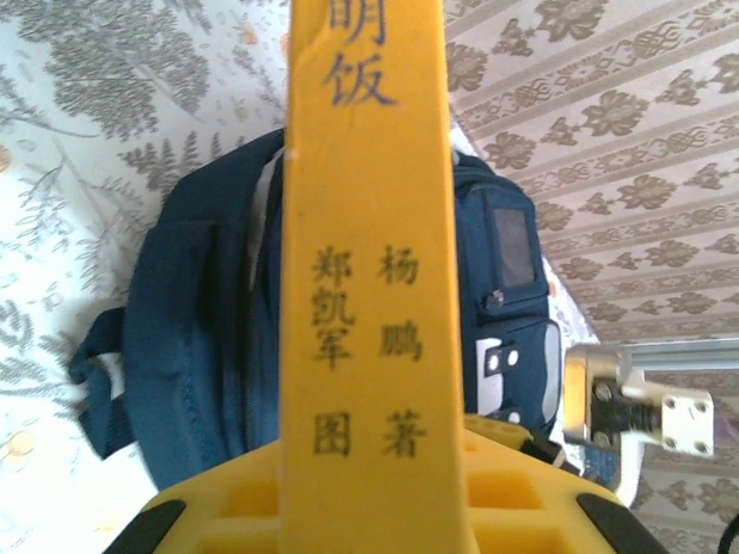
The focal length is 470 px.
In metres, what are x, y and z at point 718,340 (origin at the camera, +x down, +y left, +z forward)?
(0.117, -0.639, 0.841)

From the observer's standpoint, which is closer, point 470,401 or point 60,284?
point 60,284

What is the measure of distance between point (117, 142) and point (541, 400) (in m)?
0.44

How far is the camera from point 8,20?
23.5 centimetres

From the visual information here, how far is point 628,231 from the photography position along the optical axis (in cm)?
69.6

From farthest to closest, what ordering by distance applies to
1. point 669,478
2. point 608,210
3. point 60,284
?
point 669,478
point 608,210
point 60,284

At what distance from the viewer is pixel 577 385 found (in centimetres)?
18.7

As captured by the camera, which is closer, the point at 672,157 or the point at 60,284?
the point at 60,284

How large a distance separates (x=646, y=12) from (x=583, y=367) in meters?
0.45

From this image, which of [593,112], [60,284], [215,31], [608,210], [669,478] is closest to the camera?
[60,284]

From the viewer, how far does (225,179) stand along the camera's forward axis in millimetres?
243

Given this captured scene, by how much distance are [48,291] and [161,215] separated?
6.6 cm

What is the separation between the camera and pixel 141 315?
0.736 ft

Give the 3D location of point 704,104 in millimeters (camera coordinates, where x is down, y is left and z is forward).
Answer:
(-194, -376, 513)

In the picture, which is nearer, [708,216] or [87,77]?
[87,77]

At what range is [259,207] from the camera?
0.25 metres

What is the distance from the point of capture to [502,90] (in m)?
0.57

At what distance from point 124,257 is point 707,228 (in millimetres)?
731

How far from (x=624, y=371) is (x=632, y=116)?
0.48 m

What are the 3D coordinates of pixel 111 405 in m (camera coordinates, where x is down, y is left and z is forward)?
(0.064, 0.130, 0.233)

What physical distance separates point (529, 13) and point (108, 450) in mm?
545

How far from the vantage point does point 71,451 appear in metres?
0.23

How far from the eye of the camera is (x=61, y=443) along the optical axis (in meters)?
0.22
